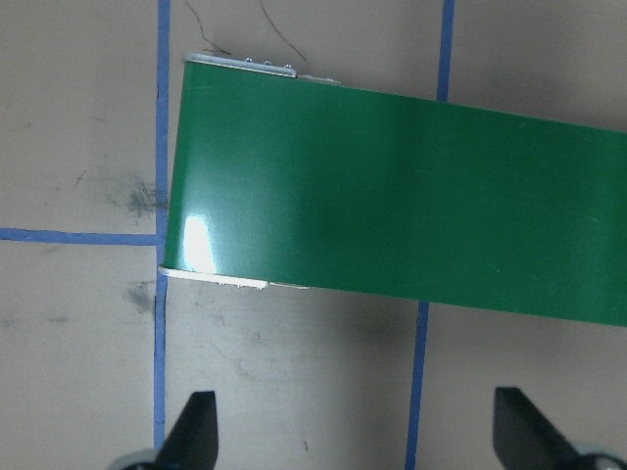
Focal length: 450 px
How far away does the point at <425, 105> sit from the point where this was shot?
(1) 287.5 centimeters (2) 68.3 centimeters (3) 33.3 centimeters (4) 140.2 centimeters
3
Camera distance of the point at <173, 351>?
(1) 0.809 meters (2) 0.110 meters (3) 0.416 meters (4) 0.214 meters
3
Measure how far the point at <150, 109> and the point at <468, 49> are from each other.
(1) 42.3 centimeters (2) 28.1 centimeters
2
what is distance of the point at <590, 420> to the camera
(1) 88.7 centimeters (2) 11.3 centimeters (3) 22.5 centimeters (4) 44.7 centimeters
4
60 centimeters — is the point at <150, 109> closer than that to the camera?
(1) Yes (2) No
1
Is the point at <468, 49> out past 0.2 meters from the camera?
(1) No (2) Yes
2
